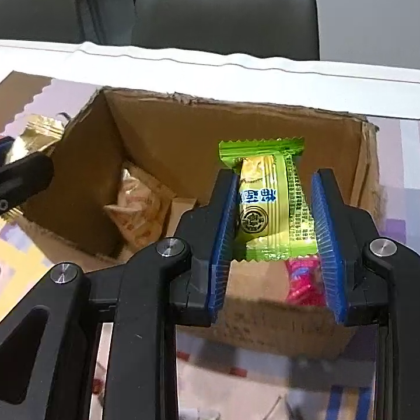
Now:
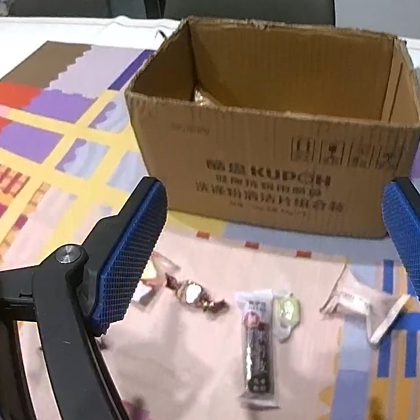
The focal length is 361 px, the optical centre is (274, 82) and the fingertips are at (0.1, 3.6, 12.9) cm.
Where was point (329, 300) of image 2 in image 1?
out of view
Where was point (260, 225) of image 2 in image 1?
[193, 332]
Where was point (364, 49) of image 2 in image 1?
[322, 132]
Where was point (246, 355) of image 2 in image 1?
out of view
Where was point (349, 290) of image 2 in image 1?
out of view
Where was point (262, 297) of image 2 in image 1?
[185, 416]
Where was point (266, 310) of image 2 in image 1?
out of view
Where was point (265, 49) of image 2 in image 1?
[194, 125]
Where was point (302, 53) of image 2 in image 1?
[240, 132]
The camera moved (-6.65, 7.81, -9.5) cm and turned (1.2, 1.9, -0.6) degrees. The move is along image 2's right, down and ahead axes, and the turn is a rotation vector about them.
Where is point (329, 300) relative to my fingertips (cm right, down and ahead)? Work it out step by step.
In image 1: out of view, so can't triangulate
Depth ≈ 25.6 cm
Right of the camera ≈ 4.5 cm
Down from the camera ≈ 18.0 cm
From the fingertips = (right, down, depth) - fingertips = (4.5, 18.0, 25.6) - (0.1, 3.6, 12.9) = (4.4, 14.4, 12.7) cm
Between the fingers? no
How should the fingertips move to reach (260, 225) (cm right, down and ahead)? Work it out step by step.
In image 1: (193, 332)
Lens distortion: too large to triangulate
Depth ≈ 33.4 cm
Right of the camera ≈ -1.4 cm
Down from the camera ≈ 14.0 cm
From the fingertips = (right, down, depth) - fingertips = (-1.4, 14.0, 33.4) - (0.1, 3.6, 12.9) = (-1.5, 10.4, 20.5) cm
Between the fingers? no
